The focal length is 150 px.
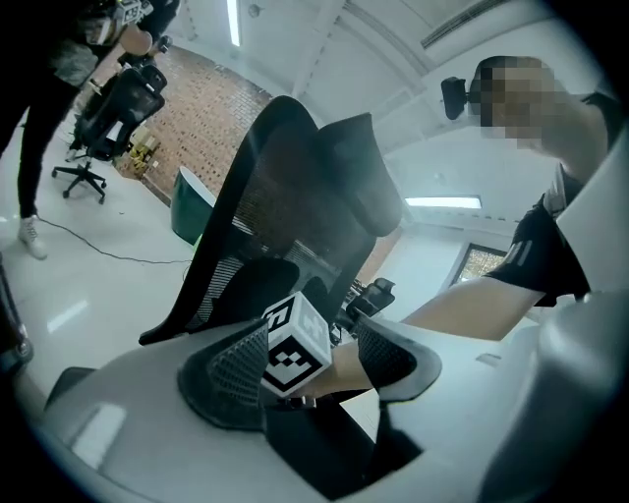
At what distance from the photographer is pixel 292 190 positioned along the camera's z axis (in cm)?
26.3

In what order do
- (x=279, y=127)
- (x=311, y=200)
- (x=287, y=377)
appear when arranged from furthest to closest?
(x=311, y=200), (x=279, y=127), (x=287, y=377)

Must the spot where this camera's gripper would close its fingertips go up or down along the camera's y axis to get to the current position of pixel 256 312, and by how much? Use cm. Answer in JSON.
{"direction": "down", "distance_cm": 7.2}

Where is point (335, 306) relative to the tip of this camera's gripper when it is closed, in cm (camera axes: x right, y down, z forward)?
(5.9, 12.8, 35.0)

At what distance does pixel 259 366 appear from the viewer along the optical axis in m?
0.080

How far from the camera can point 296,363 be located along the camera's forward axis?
119mm

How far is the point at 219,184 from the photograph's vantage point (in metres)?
1.915

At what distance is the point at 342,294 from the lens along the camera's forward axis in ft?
1.557

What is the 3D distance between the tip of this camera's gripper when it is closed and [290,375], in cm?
7.8

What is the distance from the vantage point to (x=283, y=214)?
10.53 inches

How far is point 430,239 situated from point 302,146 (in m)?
3.223

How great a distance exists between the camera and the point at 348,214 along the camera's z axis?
0.389 metres

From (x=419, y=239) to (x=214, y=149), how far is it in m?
4.035

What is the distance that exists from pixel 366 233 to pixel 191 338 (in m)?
0.489

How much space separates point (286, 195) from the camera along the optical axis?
0.260 metres

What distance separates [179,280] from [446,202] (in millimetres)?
3085

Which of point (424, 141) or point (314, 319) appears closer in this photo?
point (314, 319)

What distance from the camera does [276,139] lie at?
0.704ft

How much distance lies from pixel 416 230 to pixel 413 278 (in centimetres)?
117.4

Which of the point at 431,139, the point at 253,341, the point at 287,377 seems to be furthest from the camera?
the point at 431,139

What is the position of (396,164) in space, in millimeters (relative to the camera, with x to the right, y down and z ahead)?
(1355, -1421, 2086)

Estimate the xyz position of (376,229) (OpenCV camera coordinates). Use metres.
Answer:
(0.189, -0.063, 0.431)

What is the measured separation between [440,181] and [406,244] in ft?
4.952

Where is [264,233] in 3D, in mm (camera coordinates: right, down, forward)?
(-88, -29, 252)

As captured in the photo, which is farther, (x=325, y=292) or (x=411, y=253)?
(x=411, y=253)

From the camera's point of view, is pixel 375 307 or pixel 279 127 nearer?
pixel 279 127

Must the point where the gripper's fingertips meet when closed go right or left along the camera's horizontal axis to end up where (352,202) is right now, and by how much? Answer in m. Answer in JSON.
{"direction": "right", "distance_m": 0.091}
